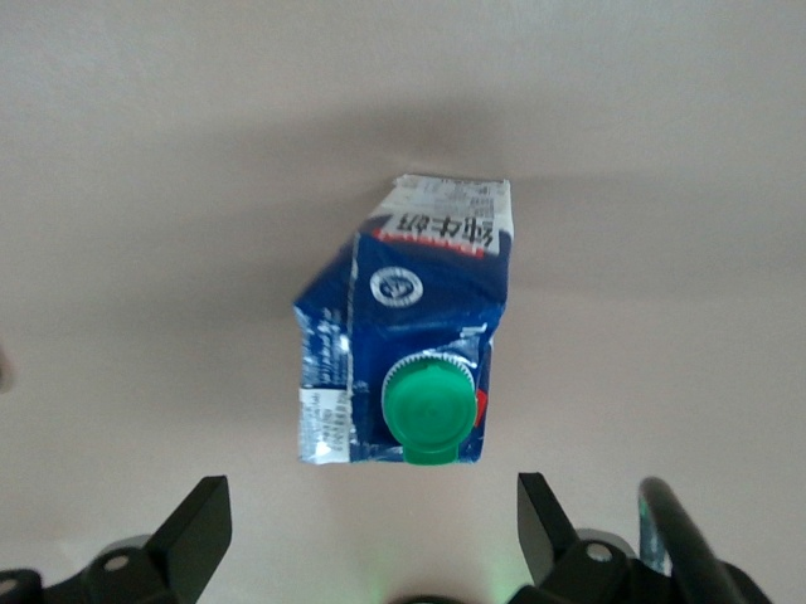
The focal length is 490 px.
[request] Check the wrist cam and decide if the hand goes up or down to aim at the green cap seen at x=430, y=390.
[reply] Up
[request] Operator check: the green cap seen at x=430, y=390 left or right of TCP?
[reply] Right
